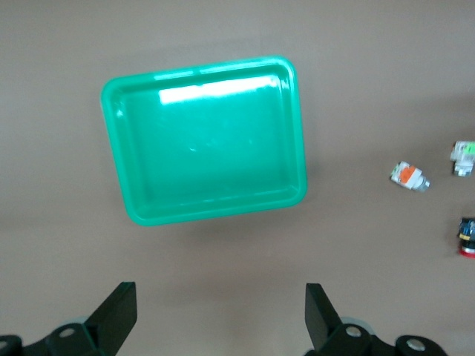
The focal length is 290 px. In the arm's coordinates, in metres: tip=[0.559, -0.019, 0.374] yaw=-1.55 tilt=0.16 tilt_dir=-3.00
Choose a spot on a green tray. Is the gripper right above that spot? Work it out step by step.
Green tray: pixel (206, 141)
Where the gripper would land: (230, 165)
Error right in the picture ≈ -0.041 m
Error up in the picture ≈ 0.046 m
Picture right, in the arm's axes = (cos(yaw), sin(yaw)) = (cos(-1.55), sin(-1.55)) = (0.021, -1.000)
Picture up, in the arm's axes = (-sin(yaw), cos(yaw)) = (1.000, 0.021)
Move = error right · picture right + error up · picture up = -0.041 · (0.021, -1.000) + 0.046 · (1.000, 0.021) = (0.045, 0.042) m
New position = tip + move = (0.559, -0.019) + (0.045, 0.042) = (0.604, 0.023) m
Distance to move = √(0.045² + 0.042²) = 0.062 m
Lined up (within 0.02 m)? 0.062 ≥ 0.02, so no
